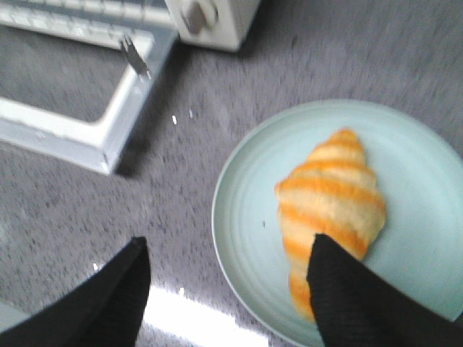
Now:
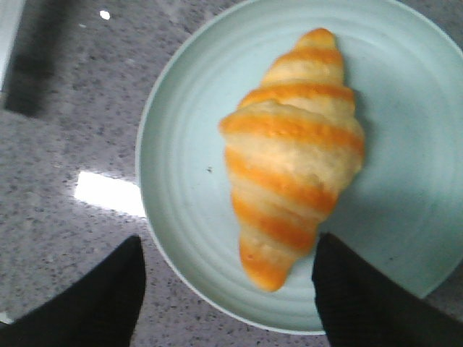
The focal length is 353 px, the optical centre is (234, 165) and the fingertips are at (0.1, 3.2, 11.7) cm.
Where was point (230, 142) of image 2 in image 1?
[285, 198]
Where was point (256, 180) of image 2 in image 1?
[306, 224]
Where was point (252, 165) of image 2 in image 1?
[302, 212]
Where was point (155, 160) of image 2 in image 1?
[223, 214]
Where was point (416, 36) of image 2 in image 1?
[416, 137]
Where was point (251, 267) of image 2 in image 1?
[300, 298]
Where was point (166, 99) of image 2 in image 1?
[235, 169]
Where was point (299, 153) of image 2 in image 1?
[338, 205]
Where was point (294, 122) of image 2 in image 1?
[334, 183]
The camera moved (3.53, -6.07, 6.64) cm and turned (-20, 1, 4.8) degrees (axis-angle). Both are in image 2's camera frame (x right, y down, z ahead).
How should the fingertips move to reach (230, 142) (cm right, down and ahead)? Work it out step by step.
In image 1: (285, 198)
Lens distortion: small
Corrected for the turn = (285, 198) rotated by (20, -1, -4.8) degrees = (278, 69)
Shift in y = 69 - 142 = -73 px
Pixels from centre = 69 - 165 = -96 px
Depth = (focal length * move down - pixels from centre * move ahead) / shift = (353 * (-6.07) - (-96) * 6.64) / (-73) = (-2142.71 - (-637.44)) / (-73) = -1505.27 / (-73) = 20.6 cm
Right of the camera = (x - centre x) * depth / focal length = (230 - 234) * 20.6 / 353 = -0.2 cm
Down from the camera = (y - centre y) * depth / focal length = (142 - 165) * 20.6 / 353 = -1.3 cm
Offset = (right, down, depth) - fingertips = (-0.2, -1.3, 20.6) - (0.1, 3.2, 11.7) = (-0.3, -4.5, 8.9) cm
Would closing now pinch that exact spot? no
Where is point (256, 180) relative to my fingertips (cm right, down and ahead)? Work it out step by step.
In image 1: (306, 224)
Lens distortion: small
Corrected for the turn = (306, 224) rotated by (20, -1, -4.8) degrees = (299, 94)
Shift in y = 94 - 180 = -86 px
Pixels from centre = 94 - 165 = -71 px
Depth = (focal length * move down - pixels from centre * move ahead) / shift = (353 * (-6.07) - (-71) * 6.64) / (-86) = (-2142.71 - (-471.44)) / (-86) = -1671.27 / (-86) = 19.4 cm
Right of the camera = (x - centre x) * depth / focal length = (256 - 234) * 19.4 / 353 = 1.2 cm
Down from the camera = (y - centre y) * depth / focal length = (180 - 165) * 19.4 / 353 = 0.8 cm
Offset = (right, down, depth) - fingertips = (1.2, 0.8, 19.4) - (0.1, 3.2, 11.7) = (1.1, -2.4, 7.7) cm
Would closing now pinch that exact spot? no
